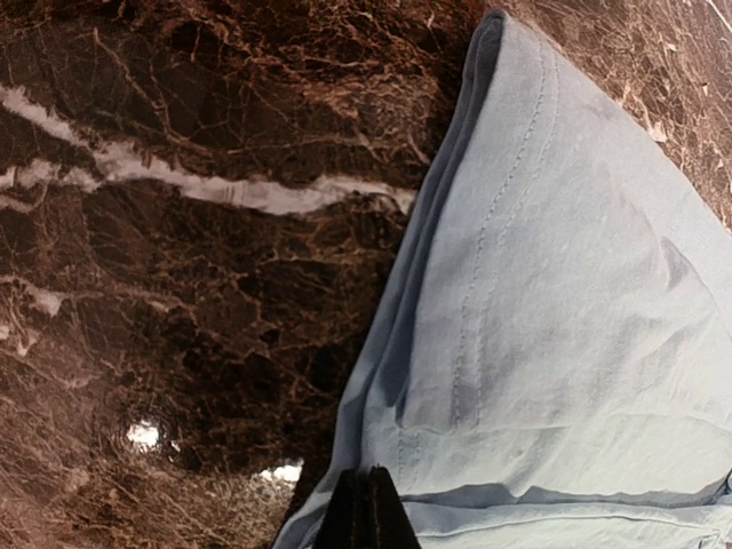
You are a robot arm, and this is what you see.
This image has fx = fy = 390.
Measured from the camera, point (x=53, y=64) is 3 in away.
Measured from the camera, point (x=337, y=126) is 4 in away.
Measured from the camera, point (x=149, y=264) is 3 in away.
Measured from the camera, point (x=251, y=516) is 4 in away.
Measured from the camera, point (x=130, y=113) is 3 in away.
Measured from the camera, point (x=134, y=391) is 3 in away.
